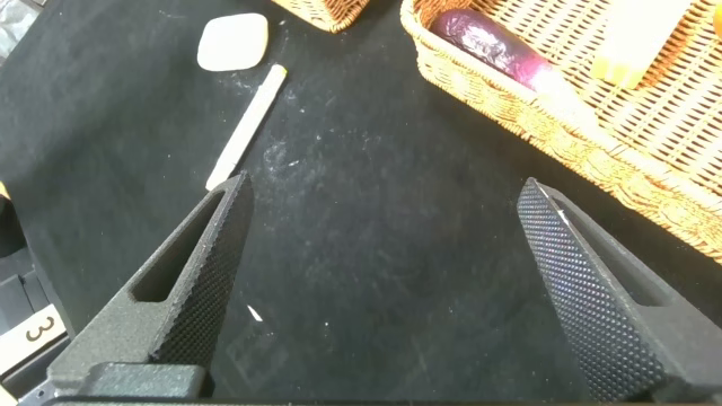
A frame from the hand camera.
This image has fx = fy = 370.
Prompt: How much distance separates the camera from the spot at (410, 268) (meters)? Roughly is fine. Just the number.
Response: 0.30

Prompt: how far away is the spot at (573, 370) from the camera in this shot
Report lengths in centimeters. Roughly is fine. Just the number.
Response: 25

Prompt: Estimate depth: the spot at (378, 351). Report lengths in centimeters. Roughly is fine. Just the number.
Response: 30

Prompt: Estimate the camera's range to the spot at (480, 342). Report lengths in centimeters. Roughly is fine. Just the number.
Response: 27

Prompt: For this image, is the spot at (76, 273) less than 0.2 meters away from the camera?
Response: No

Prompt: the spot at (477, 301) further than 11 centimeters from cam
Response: Yes

